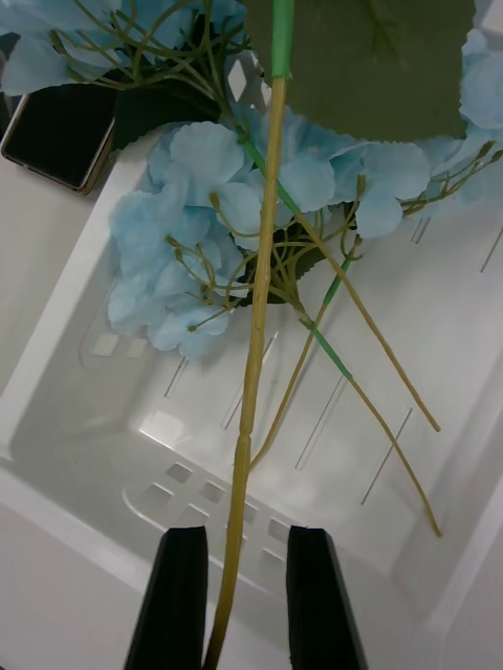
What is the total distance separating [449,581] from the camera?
24.1 centimetres

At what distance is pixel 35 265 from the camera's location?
331 millimetres

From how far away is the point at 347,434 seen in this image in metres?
0.283

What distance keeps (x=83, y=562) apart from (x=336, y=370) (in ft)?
0.818

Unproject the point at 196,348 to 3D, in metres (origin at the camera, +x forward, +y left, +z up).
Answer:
(0.255, 0.033, -0.008)

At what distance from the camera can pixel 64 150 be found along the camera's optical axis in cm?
32.5

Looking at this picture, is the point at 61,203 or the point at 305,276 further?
the point at 61,203

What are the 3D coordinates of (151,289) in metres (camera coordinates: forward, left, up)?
(0.216, 0.051, 0.024)

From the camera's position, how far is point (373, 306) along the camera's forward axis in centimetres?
28.5

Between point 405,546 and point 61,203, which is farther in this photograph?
point 61,203

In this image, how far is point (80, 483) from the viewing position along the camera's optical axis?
0.724ft

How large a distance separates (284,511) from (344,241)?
7.60 inches

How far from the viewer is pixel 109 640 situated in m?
0.315

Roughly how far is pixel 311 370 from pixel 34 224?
0.825ft

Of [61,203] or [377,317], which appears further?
[61,203]

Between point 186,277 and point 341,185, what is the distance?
90 mm

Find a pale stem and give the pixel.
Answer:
(258, 344)

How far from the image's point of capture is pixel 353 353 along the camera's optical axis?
285 mm
